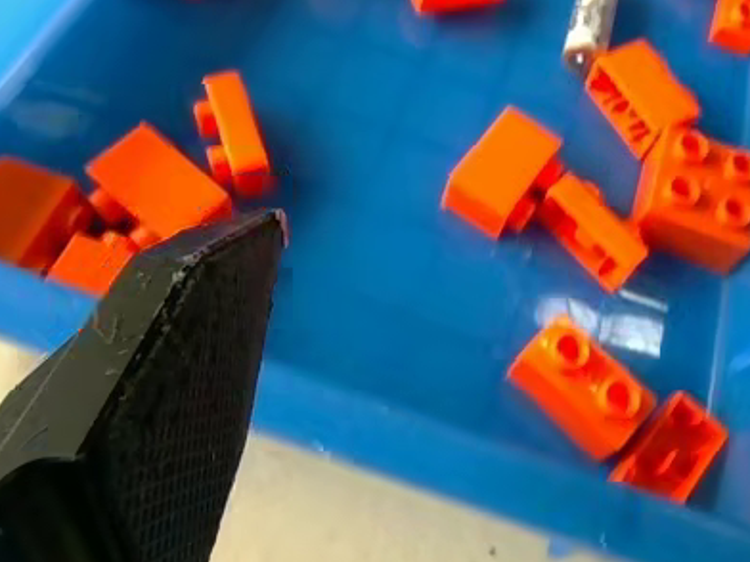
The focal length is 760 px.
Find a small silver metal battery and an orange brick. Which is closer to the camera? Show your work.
Small silver metal battery: pixel (588, 33), depth ≈ 22.3 cm
Orange brick: pixel (573, 377), depth ≈ 16.5 cm
Compare the depths: 16.5 < 22.3
Closer to the camera: orange brick
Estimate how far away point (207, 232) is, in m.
0.085
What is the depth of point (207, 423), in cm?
7.4
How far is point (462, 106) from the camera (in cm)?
21.7
